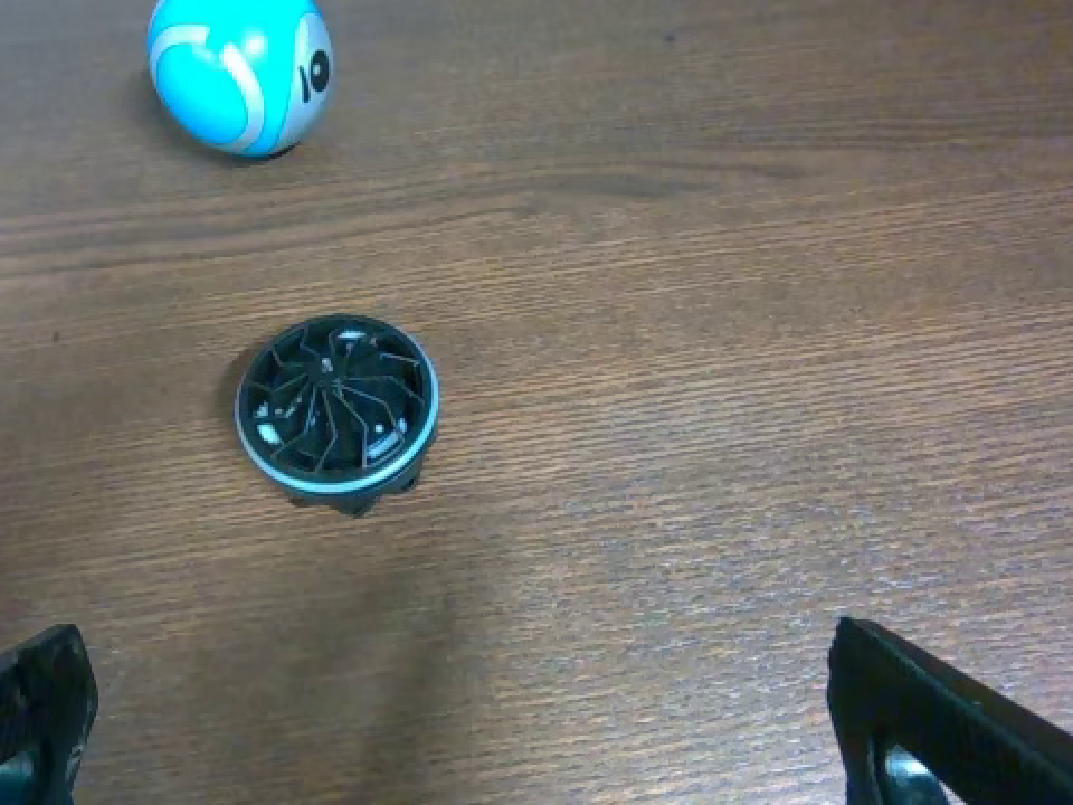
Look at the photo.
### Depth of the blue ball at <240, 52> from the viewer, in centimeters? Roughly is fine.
22cm

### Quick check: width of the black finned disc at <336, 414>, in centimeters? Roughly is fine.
5cm

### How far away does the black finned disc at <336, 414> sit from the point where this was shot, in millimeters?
184mm

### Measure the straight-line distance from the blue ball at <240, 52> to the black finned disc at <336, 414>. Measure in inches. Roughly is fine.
5in

